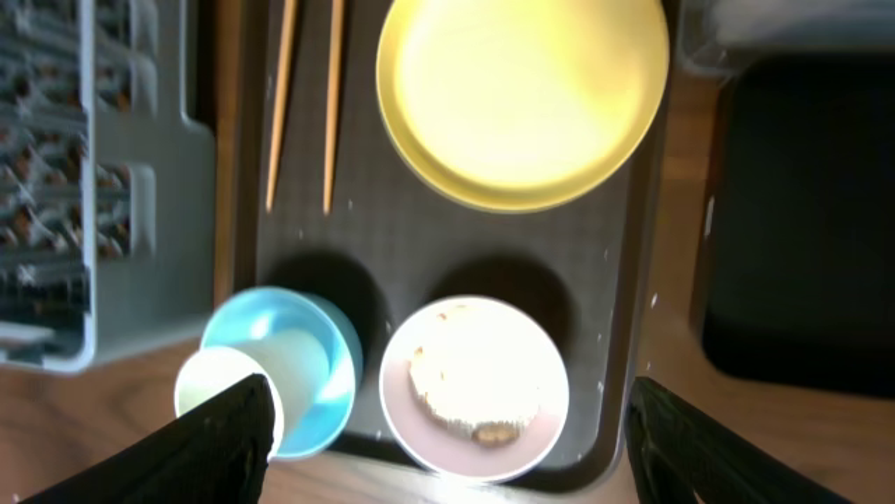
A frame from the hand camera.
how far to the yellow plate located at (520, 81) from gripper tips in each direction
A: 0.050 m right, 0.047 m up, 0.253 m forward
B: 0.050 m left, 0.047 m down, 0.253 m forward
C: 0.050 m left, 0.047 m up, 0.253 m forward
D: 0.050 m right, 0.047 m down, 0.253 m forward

A

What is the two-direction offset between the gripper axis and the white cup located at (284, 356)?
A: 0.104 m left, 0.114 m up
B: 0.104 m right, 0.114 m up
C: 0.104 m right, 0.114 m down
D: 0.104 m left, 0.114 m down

D

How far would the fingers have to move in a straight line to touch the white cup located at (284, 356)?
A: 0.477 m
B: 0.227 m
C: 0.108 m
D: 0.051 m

B

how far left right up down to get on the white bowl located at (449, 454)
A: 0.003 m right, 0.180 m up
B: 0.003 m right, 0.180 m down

B

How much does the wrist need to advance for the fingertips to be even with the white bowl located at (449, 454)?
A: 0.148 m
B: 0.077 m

A

